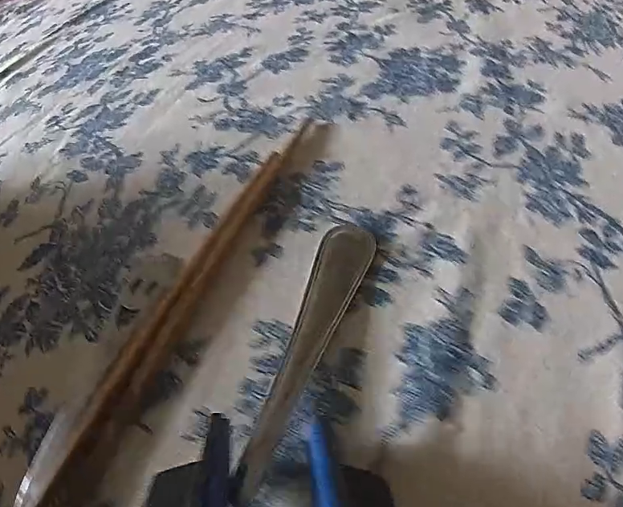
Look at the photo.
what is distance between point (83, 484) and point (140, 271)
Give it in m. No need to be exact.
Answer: 0.08 m
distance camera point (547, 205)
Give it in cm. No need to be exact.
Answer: 18 cm
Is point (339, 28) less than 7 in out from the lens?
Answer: No
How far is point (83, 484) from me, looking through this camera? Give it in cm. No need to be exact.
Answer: 12 cm
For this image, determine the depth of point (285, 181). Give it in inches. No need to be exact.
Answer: 8 in
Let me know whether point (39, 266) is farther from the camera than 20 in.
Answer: No
